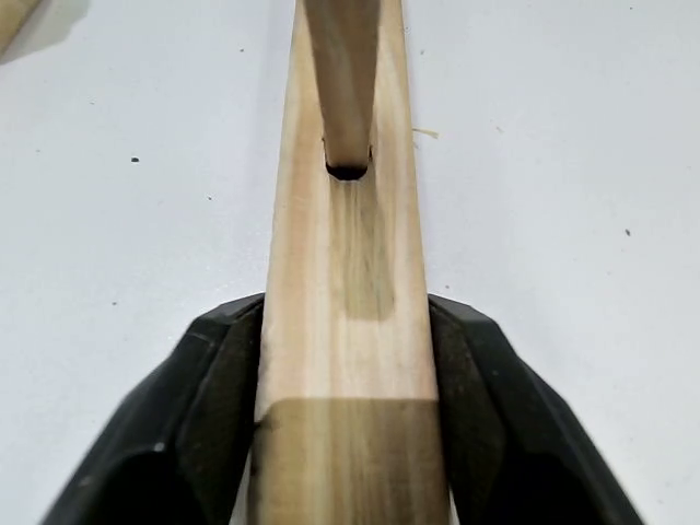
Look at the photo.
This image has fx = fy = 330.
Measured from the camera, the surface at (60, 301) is 0.100 m away.
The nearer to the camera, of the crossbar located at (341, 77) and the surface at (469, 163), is the crossbar located at (341, 77).
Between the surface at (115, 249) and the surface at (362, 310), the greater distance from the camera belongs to the surface at (115, 249).
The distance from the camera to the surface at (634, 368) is 0.097 m.
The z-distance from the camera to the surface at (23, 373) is 0.091 m.
